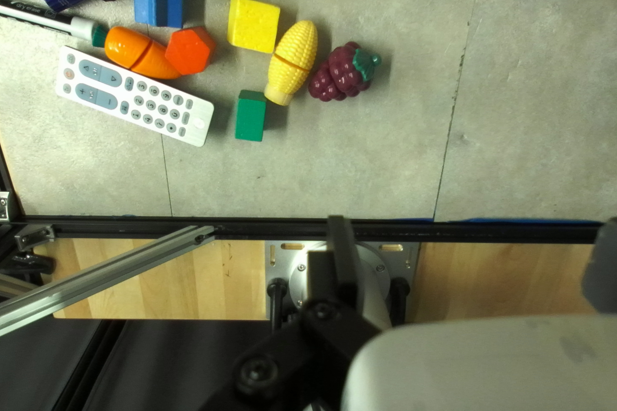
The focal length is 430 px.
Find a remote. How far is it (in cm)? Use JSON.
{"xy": [101, 85], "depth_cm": 41.7}
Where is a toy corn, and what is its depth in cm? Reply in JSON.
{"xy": [291, 62], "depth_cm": 39.2}
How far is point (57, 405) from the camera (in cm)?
92.3
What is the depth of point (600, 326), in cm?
8.0
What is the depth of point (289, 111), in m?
0.45
